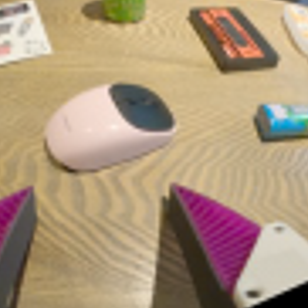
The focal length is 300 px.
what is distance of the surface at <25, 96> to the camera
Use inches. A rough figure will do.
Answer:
10 inches
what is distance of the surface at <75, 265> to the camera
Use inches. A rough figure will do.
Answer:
7 inches
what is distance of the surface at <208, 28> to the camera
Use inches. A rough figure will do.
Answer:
13 inches
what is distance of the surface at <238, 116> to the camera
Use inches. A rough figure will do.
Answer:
11 inches
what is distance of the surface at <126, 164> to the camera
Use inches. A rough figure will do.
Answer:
9 inches
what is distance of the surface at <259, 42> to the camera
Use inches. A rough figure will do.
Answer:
13 inches
